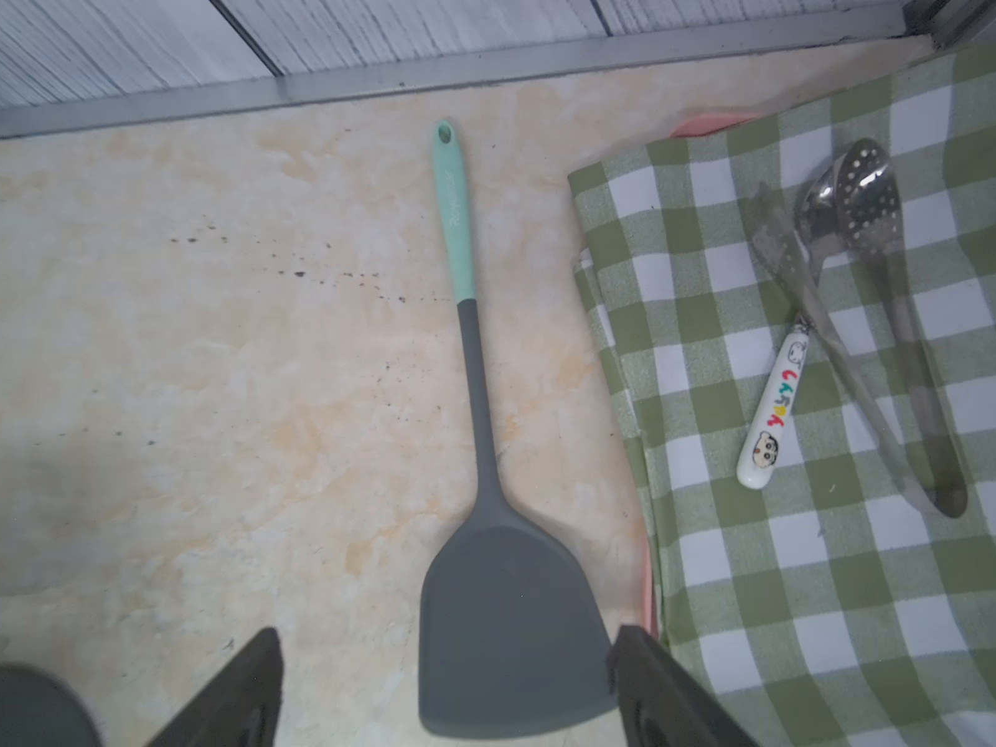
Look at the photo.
fingertip plane to the spatula seen at x=509, y=615 (meters): 0.085
lateral move to align with the spatula seen at x=509, y=615 (meters; use signs: + is left): -0.028
